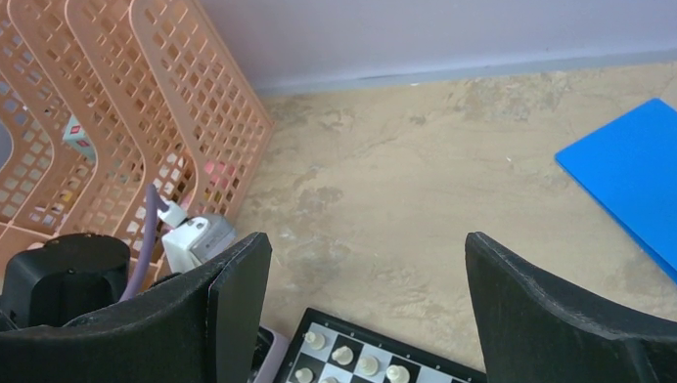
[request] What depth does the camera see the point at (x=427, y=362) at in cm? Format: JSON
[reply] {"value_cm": 41.8}
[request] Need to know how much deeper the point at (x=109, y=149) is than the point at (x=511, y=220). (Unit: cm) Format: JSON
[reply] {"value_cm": 9.9}
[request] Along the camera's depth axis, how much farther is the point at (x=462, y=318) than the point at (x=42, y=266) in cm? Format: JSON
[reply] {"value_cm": 15.4}
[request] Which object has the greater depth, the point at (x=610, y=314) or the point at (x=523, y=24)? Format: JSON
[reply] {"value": "point at (x=523, y=24)"}
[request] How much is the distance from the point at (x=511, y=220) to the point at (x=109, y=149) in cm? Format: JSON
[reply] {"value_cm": 52.3}
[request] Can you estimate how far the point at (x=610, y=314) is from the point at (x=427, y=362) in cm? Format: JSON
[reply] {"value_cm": 37.9}
